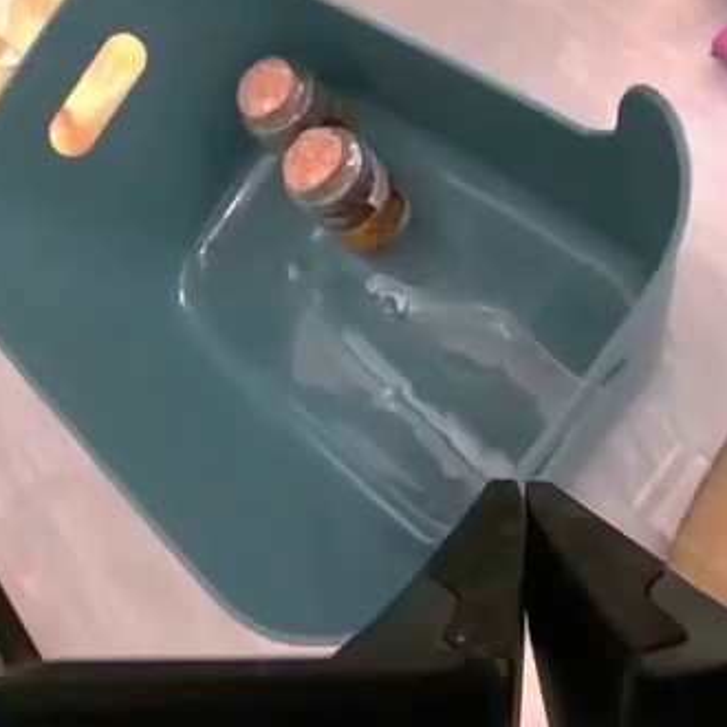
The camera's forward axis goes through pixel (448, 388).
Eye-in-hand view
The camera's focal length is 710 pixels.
Question: Estimate where the small jar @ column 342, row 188 is relative to the camera in 3D, returning x, y, z in mm with axes x right, y down, z forward.
Answer: (-48, -83, 296)

